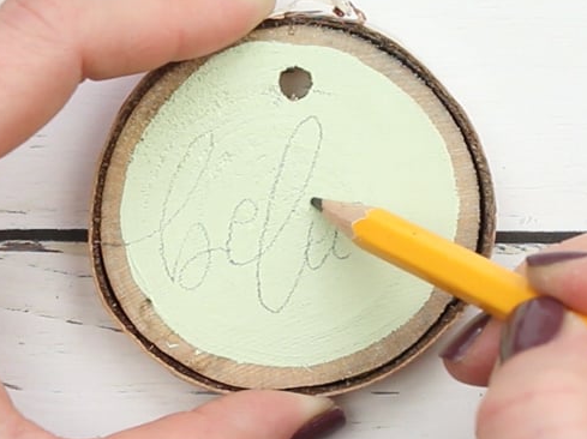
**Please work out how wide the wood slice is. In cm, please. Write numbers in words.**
Seven centimetres

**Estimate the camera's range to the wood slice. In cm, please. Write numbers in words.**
Twenty-five centimetres

